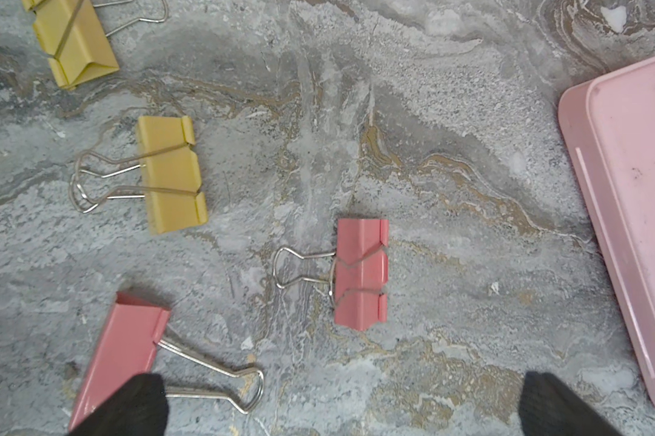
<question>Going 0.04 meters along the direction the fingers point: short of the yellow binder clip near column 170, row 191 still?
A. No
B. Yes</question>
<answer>B</answer>
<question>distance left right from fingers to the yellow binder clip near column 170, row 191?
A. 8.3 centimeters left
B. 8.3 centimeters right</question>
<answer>A</answer>
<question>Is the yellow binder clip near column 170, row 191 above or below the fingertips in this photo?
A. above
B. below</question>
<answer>A</answer>
